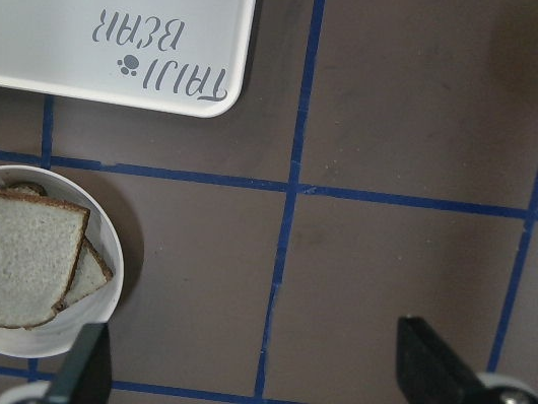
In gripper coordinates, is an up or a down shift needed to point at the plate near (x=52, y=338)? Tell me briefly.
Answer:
Move the gripper down.
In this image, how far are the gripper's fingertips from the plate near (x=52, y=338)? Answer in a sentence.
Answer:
Measured at the fingertips, my distance to the plate near (x=52, y=338) is 400 millimeters.
